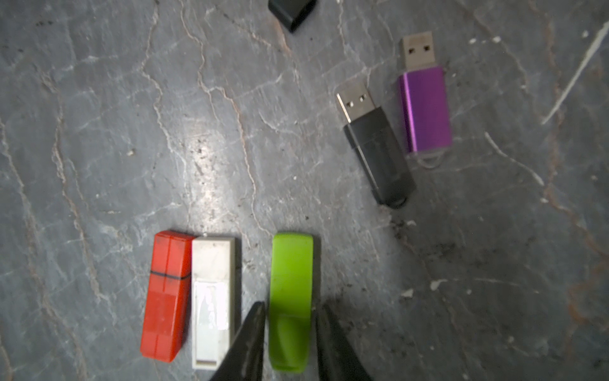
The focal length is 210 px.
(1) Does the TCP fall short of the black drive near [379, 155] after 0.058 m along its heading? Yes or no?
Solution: no
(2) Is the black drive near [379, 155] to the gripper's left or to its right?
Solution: right
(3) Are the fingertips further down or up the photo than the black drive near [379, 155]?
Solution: down
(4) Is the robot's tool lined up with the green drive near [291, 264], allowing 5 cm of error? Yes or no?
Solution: yes
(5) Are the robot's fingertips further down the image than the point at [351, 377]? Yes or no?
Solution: no
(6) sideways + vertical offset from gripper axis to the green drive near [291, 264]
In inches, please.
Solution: 0.1 in to the left and 0.8 in up
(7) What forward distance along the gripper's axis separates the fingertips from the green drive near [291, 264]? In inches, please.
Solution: about 0.2 in
